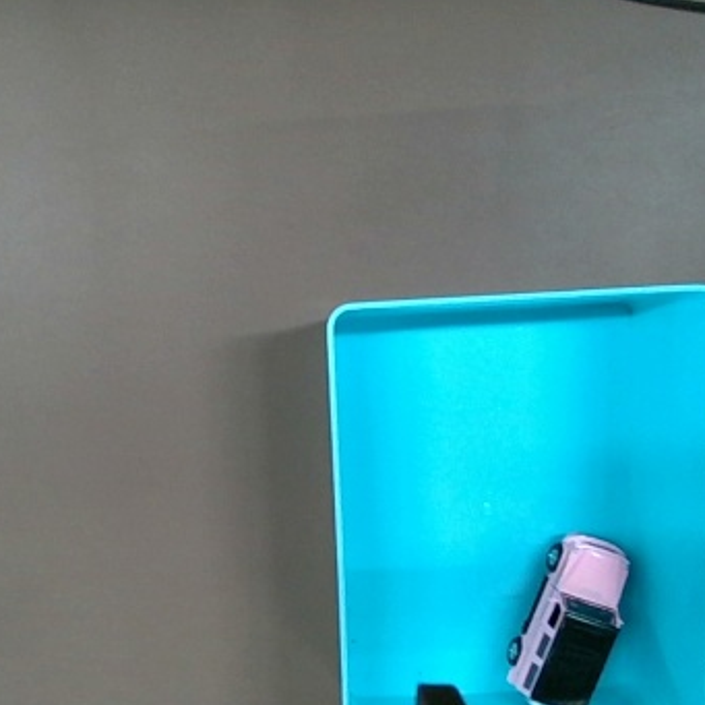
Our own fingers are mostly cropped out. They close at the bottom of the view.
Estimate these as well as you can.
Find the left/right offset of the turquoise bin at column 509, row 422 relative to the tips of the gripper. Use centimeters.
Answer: 19.9 centimeters to the right
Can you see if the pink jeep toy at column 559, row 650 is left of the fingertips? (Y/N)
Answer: N
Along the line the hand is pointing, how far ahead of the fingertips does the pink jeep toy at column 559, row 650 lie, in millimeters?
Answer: approximately 342 millimeters
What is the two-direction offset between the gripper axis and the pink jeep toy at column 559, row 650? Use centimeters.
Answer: 22.2 centimeters to the right, then 13.8 centimeters down
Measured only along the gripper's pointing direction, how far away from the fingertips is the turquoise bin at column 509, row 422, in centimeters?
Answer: approximately 38.8 centimeters
